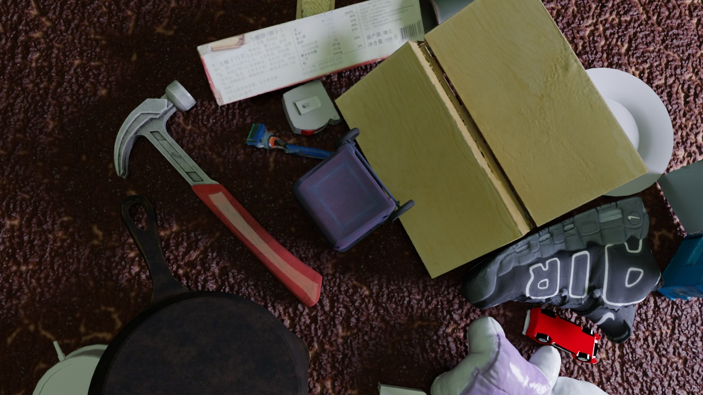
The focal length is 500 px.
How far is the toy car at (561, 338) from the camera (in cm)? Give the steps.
Opposite edges: (525, 318), (598, 350)
Real size ≈ 9.6 cm
Size in pixels = sqrt((598 - 525)^2 + (350 - 318)^2) = 80 px
Depth = focal length * real size / size in pixels = 500 * 9.6 / 80 = 60.0 cm
